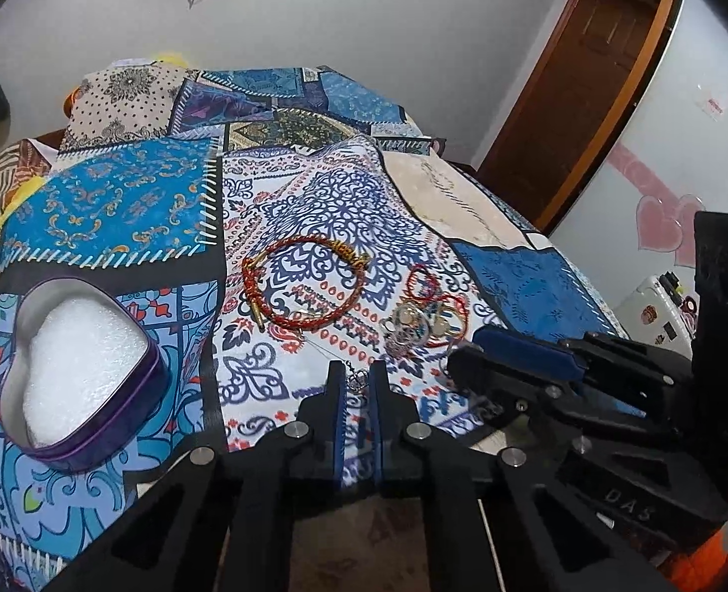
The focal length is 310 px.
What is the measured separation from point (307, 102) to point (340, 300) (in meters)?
0.614

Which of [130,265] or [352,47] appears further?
[352,47]

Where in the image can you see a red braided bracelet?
(304, 281)

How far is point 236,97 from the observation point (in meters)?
0.485

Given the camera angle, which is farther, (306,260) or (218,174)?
(218,174)

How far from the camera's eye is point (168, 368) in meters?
0.137

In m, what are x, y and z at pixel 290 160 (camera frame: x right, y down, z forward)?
(-0.072, -0.134, 0.278)

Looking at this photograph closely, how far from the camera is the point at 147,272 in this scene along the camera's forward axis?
17.1 cm

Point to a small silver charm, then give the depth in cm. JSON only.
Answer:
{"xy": [356, 379], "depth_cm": 13.1}

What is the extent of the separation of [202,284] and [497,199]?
377mm

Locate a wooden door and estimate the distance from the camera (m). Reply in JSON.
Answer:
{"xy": [584, 86], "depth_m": 1.125}

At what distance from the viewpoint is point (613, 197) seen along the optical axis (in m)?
0.824

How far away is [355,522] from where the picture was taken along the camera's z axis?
0.261ft

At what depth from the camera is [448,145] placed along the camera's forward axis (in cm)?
190.6

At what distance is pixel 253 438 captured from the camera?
0.098 metres

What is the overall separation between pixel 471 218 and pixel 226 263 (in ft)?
0.789

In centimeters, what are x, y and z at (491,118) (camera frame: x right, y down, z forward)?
(92.4, -127.0, 180.8)

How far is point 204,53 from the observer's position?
0.865 metres

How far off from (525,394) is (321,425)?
74 millimetres

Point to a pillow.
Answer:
[124, 101]

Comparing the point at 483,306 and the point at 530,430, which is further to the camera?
the point at 483,306

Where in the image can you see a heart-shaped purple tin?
[84, 367]
